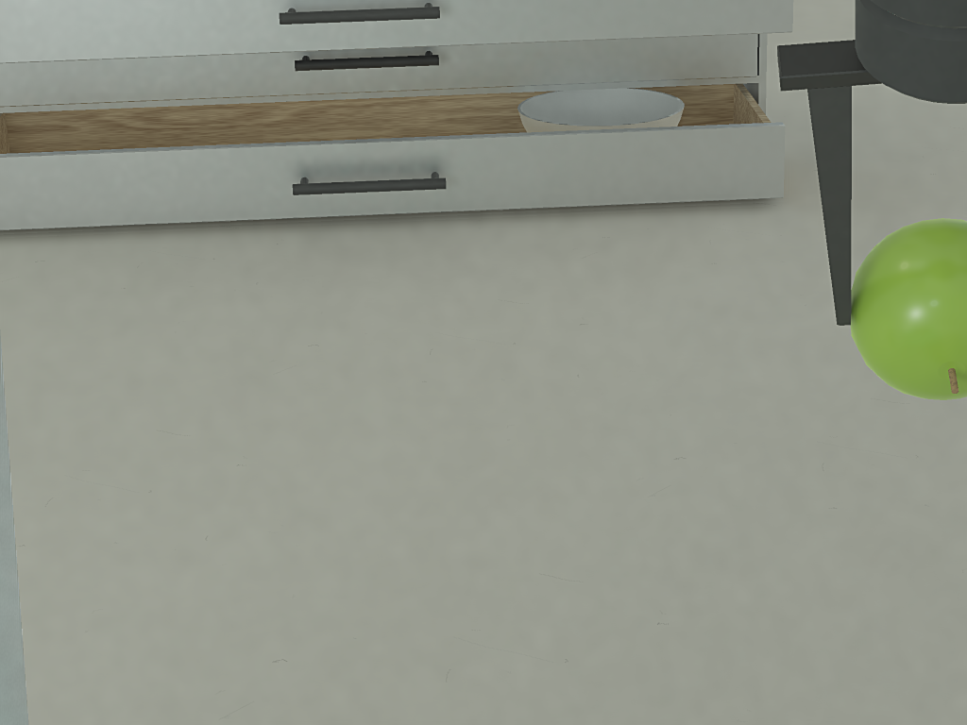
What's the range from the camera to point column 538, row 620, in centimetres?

122 cm.

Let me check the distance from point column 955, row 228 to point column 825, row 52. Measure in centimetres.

10 cm.

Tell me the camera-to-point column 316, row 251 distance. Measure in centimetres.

194 cm.

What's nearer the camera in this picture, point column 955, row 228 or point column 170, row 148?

Point column 955, row 228.

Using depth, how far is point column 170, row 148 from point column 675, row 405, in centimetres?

68 cm.

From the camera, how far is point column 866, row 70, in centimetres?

65 cm.

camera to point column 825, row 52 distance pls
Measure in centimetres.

66 cm.

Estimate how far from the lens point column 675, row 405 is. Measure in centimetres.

154 cm.

